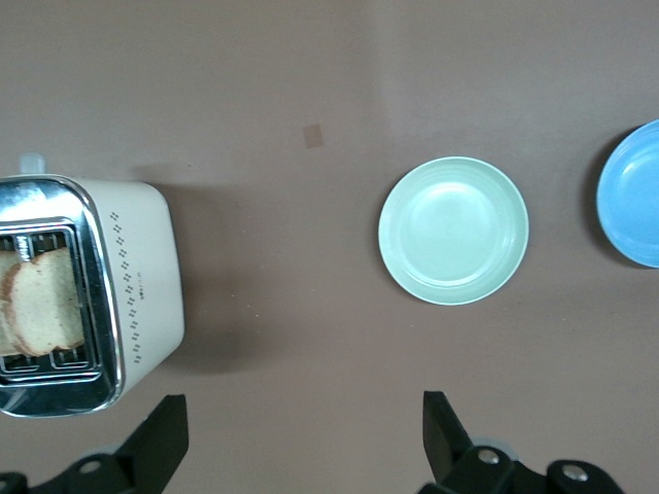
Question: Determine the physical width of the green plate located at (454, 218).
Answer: 20.1 cm.

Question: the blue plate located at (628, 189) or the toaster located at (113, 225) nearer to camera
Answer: The toaster.

